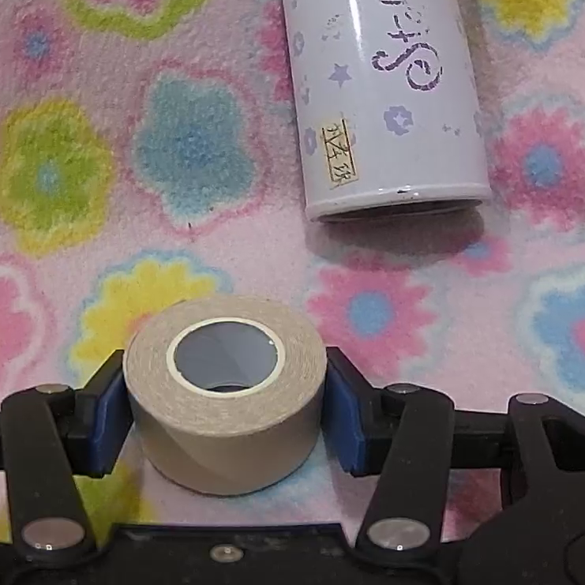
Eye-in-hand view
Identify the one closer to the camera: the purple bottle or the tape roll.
the tape roll

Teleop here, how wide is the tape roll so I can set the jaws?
roughly 0.039 m

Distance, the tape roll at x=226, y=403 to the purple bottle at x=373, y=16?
roughly 0.124 m

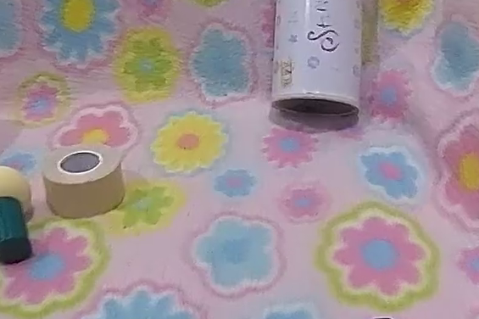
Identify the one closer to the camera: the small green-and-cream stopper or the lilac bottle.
the small green-and-cream stopper

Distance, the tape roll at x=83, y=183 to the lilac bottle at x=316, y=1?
roughly 0.200 m

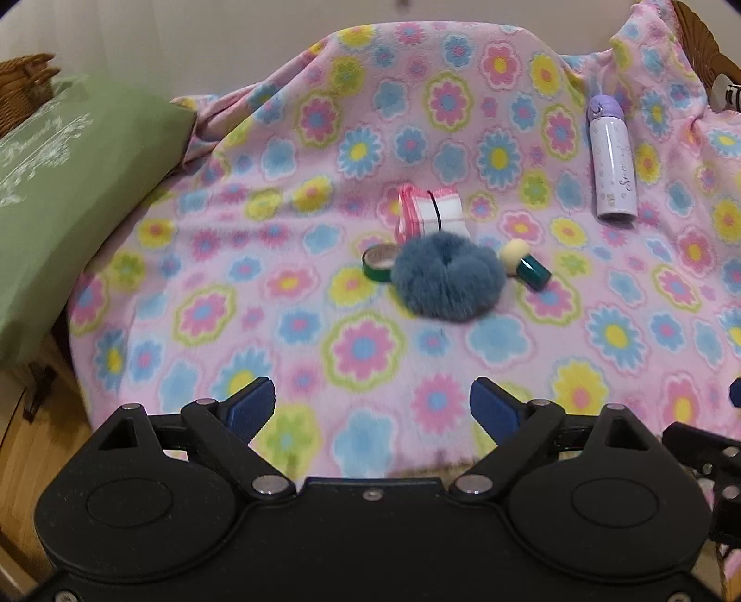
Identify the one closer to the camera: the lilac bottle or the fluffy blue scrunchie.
the fluffy blue scrunchie

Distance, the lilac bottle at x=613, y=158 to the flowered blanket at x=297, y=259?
roughly 0.445 m

